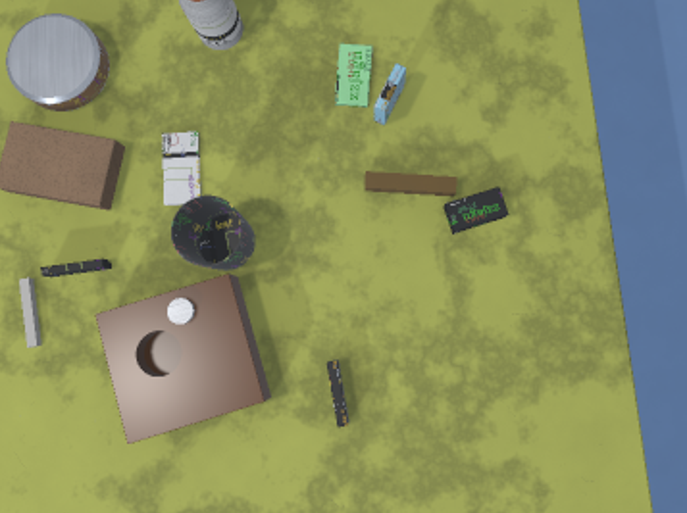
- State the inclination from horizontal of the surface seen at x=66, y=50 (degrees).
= 0
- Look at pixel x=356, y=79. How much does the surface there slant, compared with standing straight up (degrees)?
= 90
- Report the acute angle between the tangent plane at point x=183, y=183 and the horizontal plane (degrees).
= 0
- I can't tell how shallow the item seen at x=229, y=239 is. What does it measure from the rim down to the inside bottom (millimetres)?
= 85
